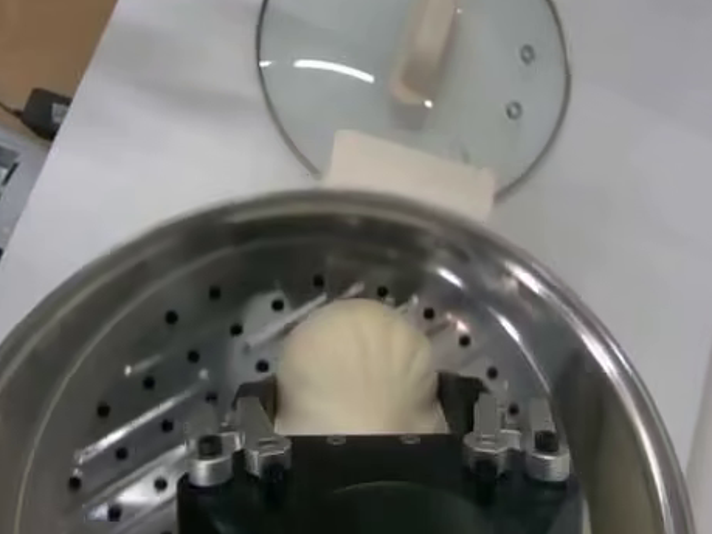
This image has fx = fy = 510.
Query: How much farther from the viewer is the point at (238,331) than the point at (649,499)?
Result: roughly 54 millimeters
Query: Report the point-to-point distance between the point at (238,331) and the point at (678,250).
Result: roughly 408 millimeters
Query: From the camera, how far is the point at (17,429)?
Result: roughly 207 millimeters
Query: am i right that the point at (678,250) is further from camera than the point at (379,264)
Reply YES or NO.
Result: YES
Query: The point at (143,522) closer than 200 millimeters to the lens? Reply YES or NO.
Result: NO
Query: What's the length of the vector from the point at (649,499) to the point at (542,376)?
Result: roughly 69 millimeters
